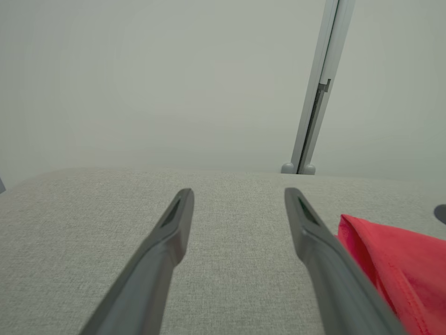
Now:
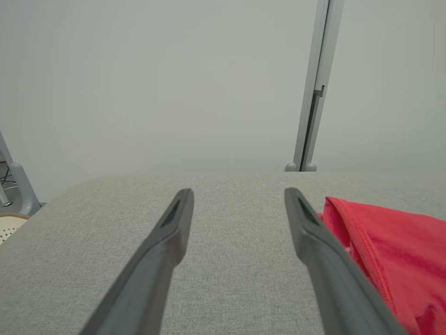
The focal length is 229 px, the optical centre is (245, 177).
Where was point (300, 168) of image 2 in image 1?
[298, 169]
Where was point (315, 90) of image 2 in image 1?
[320, 84]
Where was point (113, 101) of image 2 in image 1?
[91, 81]
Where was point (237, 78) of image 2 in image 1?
[234, 64]
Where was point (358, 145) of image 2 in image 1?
[361, 147]
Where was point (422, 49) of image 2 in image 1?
[439, 47]
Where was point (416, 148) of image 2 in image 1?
[421, 155]
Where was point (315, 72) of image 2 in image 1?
[321, 63]
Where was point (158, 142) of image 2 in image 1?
[141, 131]
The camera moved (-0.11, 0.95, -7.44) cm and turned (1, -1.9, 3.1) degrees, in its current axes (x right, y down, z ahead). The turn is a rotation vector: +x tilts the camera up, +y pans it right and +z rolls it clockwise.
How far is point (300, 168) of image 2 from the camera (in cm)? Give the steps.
Match in image 1: (298, 169)
Lens distortion: small
With the camera's turn undone = (298, 169) rotated by (-1, 1.9, -3.1) degrees = (306, 170)
Parallax in x = 306 - 300 = 6 px, too small to triangulate
Depth ≈ 87.4 cm
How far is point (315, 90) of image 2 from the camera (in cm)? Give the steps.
Match in image 1: (320, 84)
Lens distortion: small
With the camera's turn undone = (320, 84) rotated by (-1, 1.9, -3.1) degrees = (323, 83)
Parallax in x = 323 - 315 = 8 px, too small to triangulate
Depth ≈ 73.5 cm
